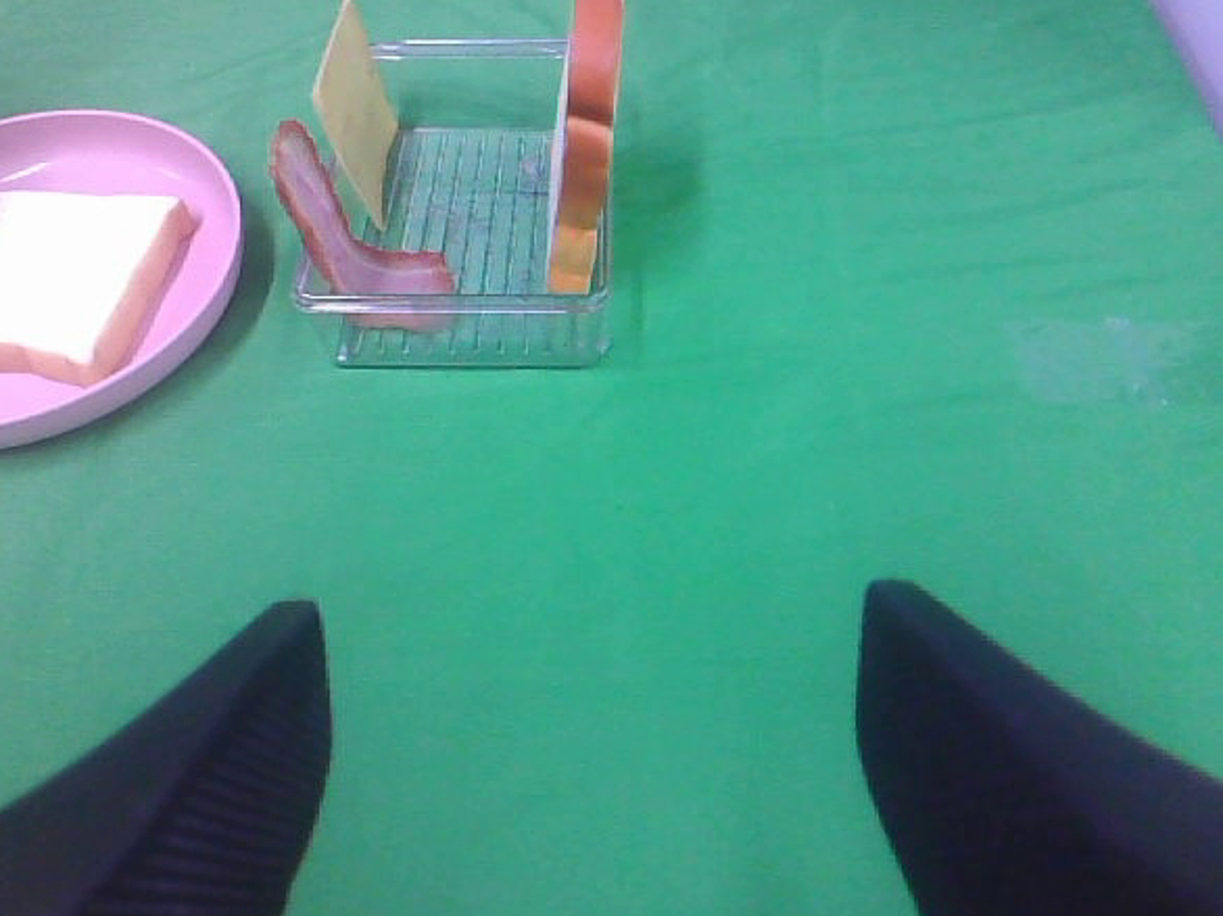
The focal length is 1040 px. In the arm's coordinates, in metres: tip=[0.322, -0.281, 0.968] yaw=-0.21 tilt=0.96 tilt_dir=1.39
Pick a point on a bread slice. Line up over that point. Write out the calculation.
Bread slice: at (34, 282)
Spot straight below the gripper: below the picture
Offset right in the picture ~ -0.244 m
Offset up in the picture ~ 0.264 m
Picture right, in the arm's axes = (cos(yaw), sin(yaw)) = (cos(-0.21), sin(-0.21)) = (0.978, -0.208)
Picture up, in the arm's axes = (-sin(yaw), cos(yaw)) = (0.208, 0.978)
Move = offset right * picture right + offset up * picture up = -0.244 * (0.978, -0.208) + 0.264 * (0.208, 0.978) = (-0.184, 0.309) m
Goal = tip + move = (0.322, -0.281) + (-0.184, 0.309) = (0.138, 0.028) m
Distance to move = sqrt((-0.184)**2 + 0.309**2) = 0.360 m
Lined up before the move (within 0.02 m)? 0.360 >= 0.02, so no
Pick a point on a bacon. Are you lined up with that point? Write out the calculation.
Bacon: at (360, 268)
Spot straight below the gripper: below the picture
Offset right in the picture ~ -0.101 m
Offset up in the picture ~ 0.271 m
Picture right, in the arm's axes = (cos(yaw), sin(yaw)) = (cos(-0.21), sin(-0.21)) = (0.978, -0.208)
Picture up, in the arm's axes = (-sin(yaw), cos(yaw)) = (0.208, 0.978)
Move = offset right * picture right + offset up * picture up = -0.101 * (0.978, -0.208) + 0.271 * (0.208, 0.978) = (-0.042, 0.286) m
Goal = tip + move = (0.322, -0.281) + (-0.042, 0.286) = (0.280, 0.005) m
Distance to move = sqrt((-0.042)**2 + 0.286**2) = 0.289 m
Lined up (within 0.02 m)? 0.289 >= 0.02, so no
